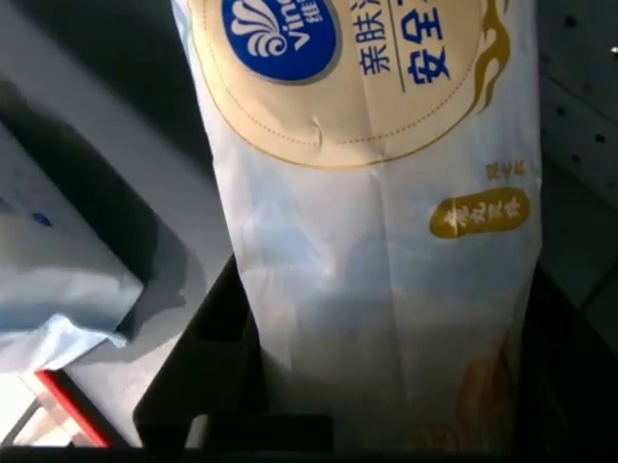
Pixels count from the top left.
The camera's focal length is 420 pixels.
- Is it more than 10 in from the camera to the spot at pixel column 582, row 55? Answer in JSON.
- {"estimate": false}
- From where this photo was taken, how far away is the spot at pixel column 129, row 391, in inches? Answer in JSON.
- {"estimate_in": 9.6}
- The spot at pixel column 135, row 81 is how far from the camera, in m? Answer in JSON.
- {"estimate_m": 0.297}
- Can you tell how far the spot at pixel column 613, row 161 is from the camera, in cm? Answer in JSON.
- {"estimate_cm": 21.4}
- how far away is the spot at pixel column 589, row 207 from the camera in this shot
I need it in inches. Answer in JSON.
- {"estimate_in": 9.5}
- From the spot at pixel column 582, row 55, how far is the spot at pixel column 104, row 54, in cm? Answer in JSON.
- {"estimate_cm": 29.9}
